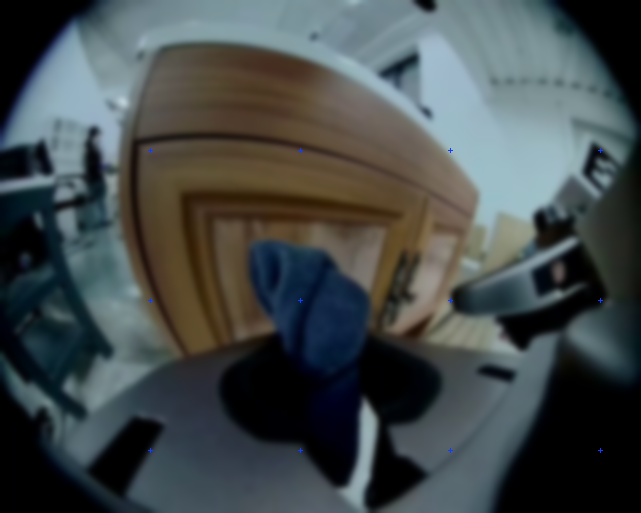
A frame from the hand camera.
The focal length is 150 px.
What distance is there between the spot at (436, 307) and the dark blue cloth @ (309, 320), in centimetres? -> 46.3 cm
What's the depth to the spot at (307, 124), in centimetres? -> 8.4 cm
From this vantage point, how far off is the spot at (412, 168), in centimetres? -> 13.7 cm
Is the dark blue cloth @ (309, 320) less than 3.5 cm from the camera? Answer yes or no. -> no
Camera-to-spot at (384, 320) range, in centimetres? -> 21.9 cm
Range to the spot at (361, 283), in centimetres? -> 17.8 cm
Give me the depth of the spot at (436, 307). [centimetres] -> 36.2 cm
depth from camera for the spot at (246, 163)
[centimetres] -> 8.0 cm
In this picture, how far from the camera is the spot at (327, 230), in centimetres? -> 13.1 cm
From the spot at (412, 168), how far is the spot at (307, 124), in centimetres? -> 12.0 cm
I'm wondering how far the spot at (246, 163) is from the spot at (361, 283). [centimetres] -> 16.3 cm
